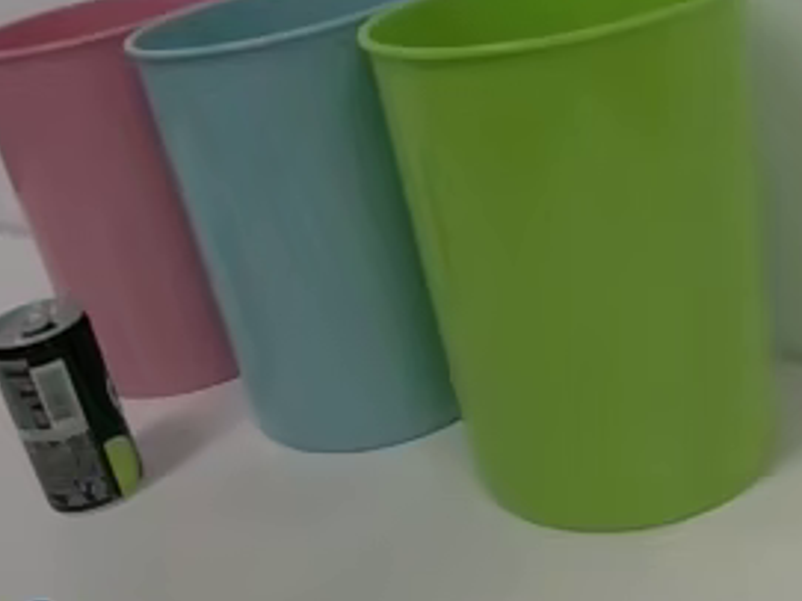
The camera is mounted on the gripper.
- The can at x=60, y=407 — how long is it, in millimeters?
- 113 millimetres
- Tell me the width of the can at x=60, y=407 in the real world. I need it in millimeters.
- 50 millimetres
- depth from camera for the pink bin at x=99, y=185
I need it in millimeters.
- 666 millimetres
